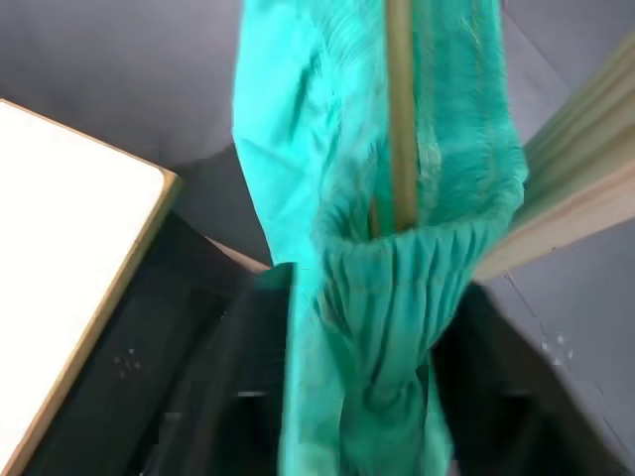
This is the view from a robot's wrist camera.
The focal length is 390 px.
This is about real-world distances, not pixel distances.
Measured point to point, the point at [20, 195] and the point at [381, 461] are 315 mm apart.
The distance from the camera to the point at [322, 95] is 121 mm.
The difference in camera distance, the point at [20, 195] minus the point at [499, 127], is 192 mm.
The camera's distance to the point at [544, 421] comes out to 60 mm.
